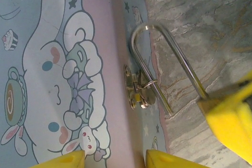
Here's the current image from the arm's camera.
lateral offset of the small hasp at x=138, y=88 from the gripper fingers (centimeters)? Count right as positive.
1.3
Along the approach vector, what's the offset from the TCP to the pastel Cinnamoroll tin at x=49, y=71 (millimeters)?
33
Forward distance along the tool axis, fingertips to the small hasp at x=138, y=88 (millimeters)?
20
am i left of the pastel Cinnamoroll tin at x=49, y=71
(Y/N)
N.
